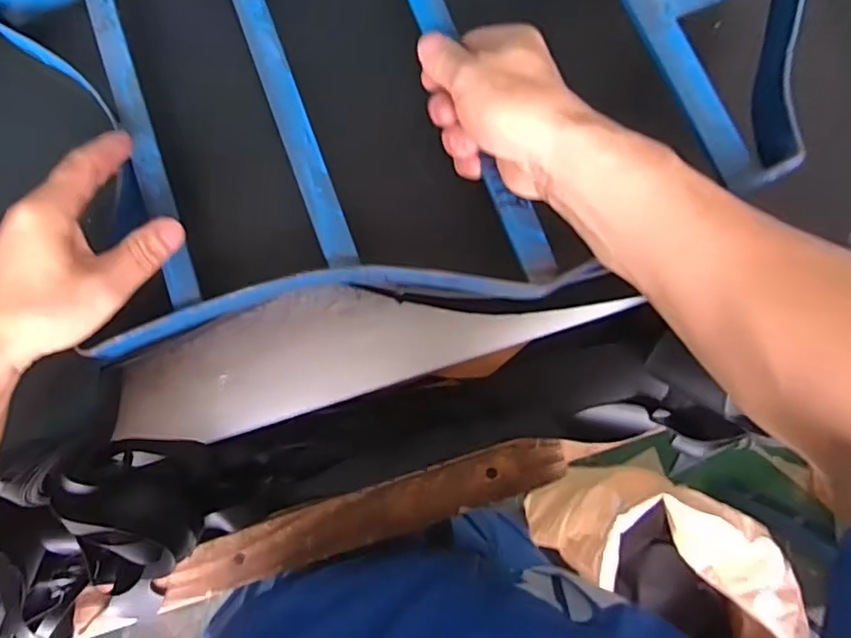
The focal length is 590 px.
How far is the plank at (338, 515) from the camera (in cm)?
42.7
